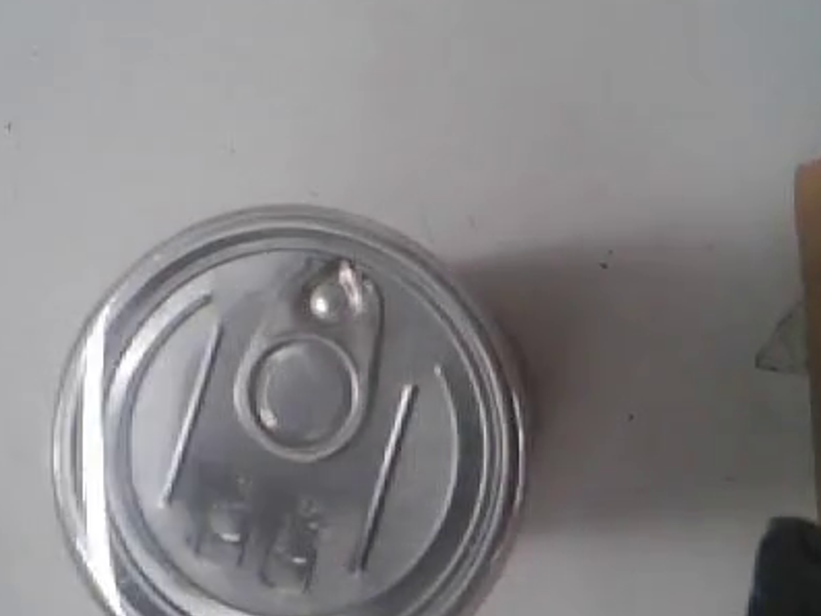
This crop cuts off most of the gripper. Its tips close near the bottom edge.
Operator: Sideways, where's the can seen at (292, 453) compared to the fingertips (centimeters)?
Robot: Left: 1.0 cm.
Operator: Find the depth of the can seen at (292, 453).
a) 10.0 cm b) 15.6 cm
Robot: b
